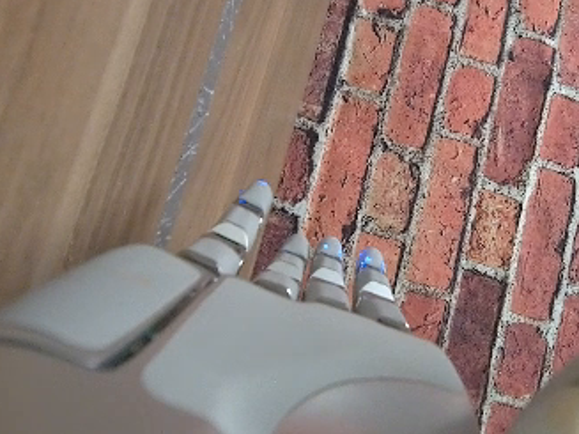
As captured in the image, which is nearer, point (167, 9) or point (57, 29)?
point (57, 29)

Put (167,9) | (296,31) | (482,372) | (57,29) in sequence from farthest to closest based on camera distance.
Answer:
(482,372), (296,31), (167,9), (57,29)

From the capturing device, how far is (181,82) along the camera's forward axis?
0.222 meters

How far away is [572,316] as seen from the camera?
0.440 metres

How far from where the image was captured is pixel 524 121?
46.5 centimetres

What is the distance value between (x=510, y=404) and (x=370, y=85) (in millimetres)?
412

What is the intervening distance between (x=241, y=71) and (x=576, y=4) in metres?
0.483

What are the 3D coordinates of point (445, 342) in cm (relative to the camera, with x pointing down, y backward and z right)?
(14.5, -46.2, 19.4)

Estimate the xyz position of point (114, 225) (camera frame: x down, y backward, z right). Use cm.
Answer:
(0.4, -20.2, -7.7)

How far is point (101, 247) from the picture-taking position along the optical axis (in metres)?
0.198

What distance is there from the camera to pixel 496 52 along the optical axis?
18.77 inches

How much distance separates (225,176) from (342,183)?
8.26 inches

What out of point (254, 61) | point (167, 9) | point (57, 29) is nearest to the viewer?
point (57, 29)

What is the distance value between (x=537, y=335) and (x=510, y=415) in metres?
0.096

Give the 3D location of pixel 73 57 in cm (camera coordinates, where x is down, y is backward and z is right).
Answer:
(-5.0, -15.1, -7.1)

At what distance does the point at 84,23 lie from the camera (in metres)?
0.152

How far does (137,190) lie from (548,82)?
0.508m

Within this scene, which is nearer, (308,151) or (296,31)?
(296,31)

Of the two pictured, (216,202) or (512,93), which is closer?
(216,202)

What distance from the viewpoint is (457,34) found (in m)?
0.488

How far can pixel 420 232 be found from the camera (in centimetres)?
47.6

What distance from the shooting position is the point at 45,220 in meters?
0.161

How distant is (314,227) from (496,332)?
259 mm
